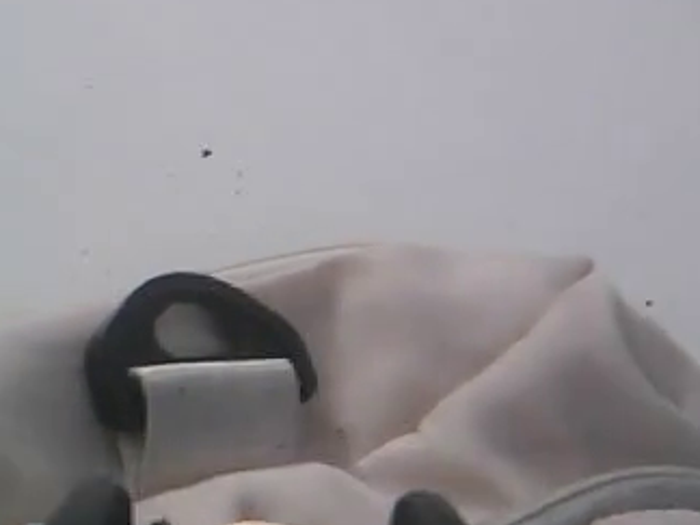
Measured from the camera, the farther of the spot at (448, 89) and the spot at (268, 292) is the spot at (448, 89).
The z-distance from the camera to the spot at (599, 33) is 50 cm.
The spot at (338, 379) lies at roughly 20 cm from the camera.
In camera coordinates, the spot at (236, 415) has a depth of 18 cm.
